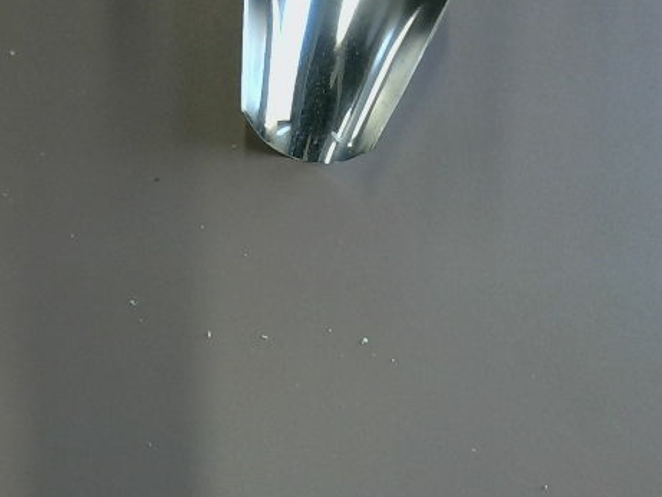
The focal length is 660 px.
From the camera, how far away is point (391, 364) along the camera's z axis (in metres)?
0.345

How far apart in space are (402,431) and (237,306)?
0.108 meters

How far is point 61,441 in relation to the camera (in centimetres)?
33.5

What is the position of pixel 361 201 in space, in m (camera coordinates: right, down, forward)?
(0.015, -0.024, 0.343)

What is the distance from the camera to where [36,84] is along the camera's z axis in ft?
1.093

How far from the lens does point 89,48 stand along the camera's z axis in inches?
13.17

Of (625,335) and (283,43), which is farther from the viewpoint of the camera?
(625,335)

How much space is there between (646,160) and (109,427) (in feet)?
1.012

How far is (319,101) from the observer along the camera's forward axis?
326 mm

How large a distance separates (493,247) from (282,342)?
0.119 metres

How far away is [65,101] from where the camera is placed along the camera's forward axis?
33.4cm

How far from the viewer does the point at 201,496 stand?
339 mm

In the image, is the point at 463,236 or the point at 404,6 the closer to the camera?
the point at 404,6

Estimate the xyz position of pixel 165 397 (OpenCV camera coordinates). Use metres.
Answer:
(-0.086, 0.077, 0.338)

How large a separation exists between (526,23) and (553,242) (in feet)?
0.365

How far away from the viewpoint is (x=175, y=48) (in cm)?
33.7

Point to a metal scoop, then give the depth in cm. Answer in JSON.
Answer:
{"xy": [343, 33], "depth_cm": 32.2}
